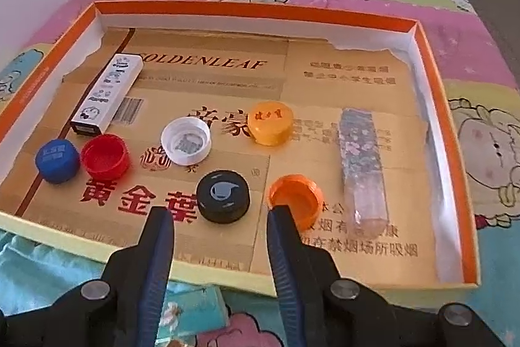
<question>Is the yellow cap located at (271, 123) less broad than 0.6 inches? Return JSON.</question>
<answer>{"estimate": false}</answer>
<question>In the image, to move the yellow cap located at (271, 123) to the black cap located at (223, 196), is the direction down or up? Return JSON.</question>
<answer>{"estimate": "down"}</answer>
<question>With the gripper camera view in mind, would the white cap located at (186, 142) be wider than 0.8 inches? Return JSON.</question>
<answer>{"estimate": true}</answer>
<question>Should the orange-rimmed cardboard tray located at (437, 96) be slid right or left to be centred horizontally, assuming the camera doesn't move? Return JSON.</question>
<answer>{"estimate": "left"}</answer>
<question>In this wrist-camera shot, is the blue cap located at (57, 162) to the right or the left of the white cap located at (186, 142)? Return JSON.</question>
<answer>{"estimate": "left"}</answer>
<question>Which way, left or right, should the blue cap located at (57, 162) be dragged across the image to reach the black cap located at (223, 196)? Return JSON.</question>
<answer>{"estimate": "right"}</answer>
